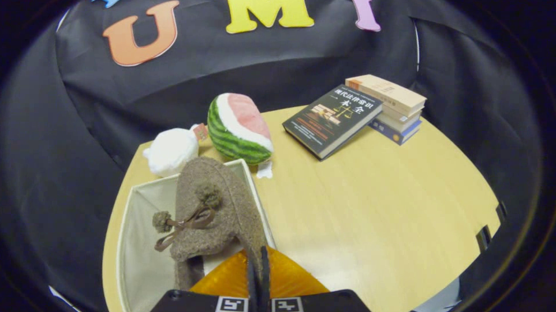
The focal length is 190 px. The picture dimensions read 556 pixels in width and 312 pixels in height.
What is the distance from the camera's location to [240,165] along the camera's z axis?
0.826ft

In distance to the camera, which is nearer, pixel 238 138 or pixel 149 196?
pixel 149 196

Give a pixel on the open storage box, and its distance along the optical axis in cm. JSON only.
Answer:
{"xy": [136, 244], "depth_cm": 17.7}

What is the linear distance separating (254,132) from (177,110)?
17.30 inches

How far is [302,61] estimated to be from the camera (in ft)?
2.128

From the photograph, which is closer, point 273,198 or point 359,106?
point 273,198

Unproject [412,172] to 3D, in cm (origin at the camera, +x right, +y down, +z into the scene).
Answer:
(36.2, 4.2, 39.9)

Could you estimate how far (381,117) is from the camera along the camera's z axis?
0.513m

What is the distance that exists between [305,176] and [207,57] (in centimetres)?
57.3

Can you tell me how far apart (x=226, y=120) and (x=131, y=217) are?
29.9 centimetres

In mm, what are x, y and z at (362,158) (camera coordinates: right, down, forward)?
(227, 6, 464)

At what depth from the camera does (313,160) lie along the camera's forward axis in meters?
0.478

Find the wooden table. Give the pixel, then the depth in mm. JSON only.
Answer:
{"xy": [381, 215], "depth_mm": 319}

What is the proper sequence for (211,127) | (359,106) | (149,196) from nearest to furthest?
1. (149,196)
2. (211,127)
3. (359,106)

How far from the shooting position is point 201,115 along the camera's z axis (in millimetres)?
686

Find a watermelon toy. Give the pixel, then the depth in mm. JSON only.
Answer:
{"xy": [240, 128], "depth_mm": 397}

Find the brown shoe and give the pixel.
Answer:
[214,215]

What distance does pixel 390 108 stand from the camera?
1.550ft

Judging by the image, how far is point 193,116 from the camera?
678 millimetres

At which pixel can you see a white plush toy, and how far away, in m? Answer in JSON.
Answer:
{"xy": [171, 151], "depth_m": 0.387}

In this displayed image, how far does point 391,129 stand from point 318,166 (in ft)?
0.933

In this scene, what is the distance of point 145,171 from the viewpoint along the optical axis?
0.503m
